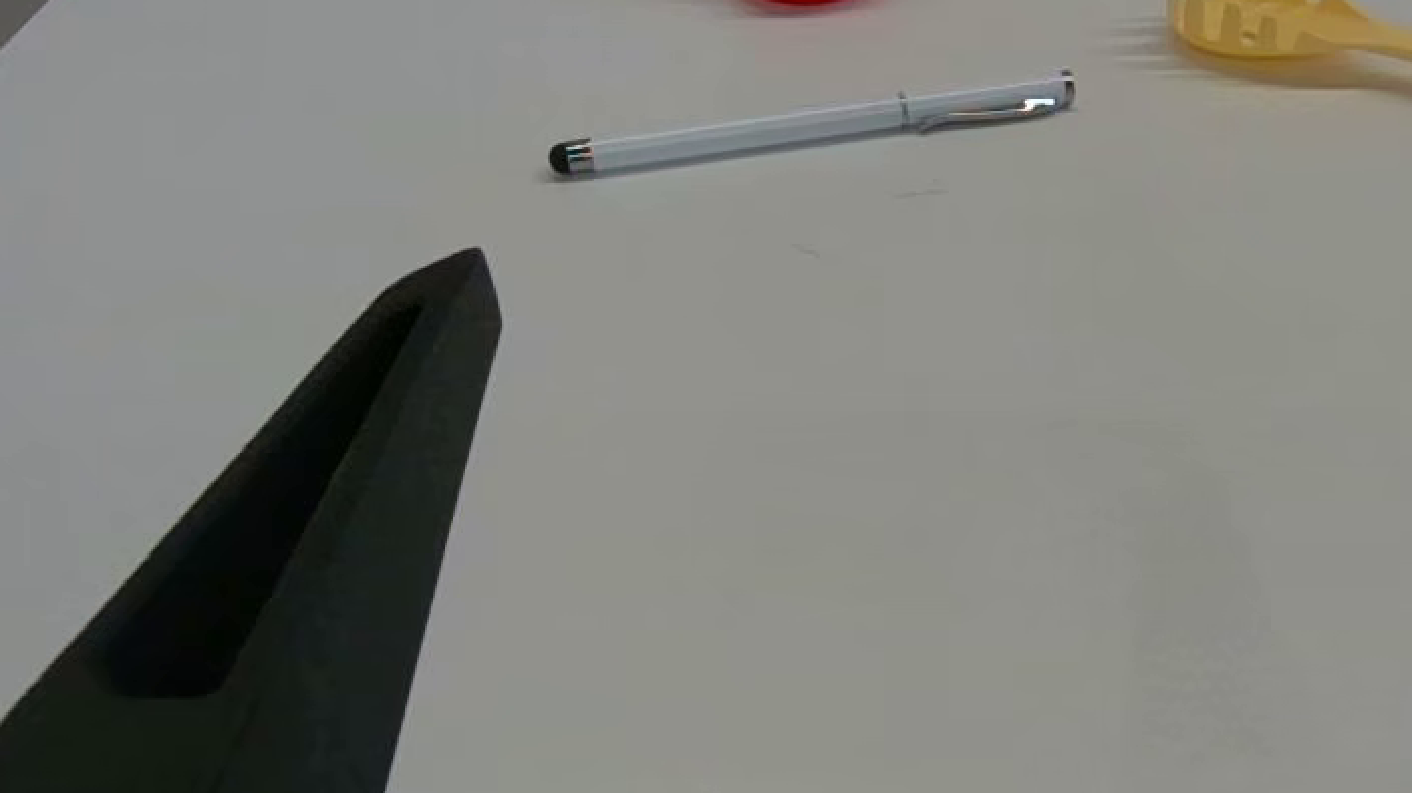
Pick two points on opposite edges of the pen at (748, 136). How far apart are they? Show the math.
Real size: about 14.0 cm
Edges: (551, 164), (1073, 92)
Size in the image = sqrt((1073 - 551)^2 + (164 - 92)^2) = 527 px
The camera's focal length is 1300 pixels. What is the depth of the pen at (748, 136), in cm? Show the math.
Distance = focal length * real size / size in the image = 1300 * 14.0 / 527 = 34.5 cm
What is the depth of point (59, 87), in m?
0.38
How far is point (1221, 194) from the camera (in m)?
0.32
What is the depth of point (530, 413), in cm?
26.9
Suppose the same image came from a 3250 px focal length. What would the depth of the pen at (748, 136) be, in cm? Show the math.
Distance = focal length * real size / size in the image = 3250 * 14.0 / 527 = 86.3 cm
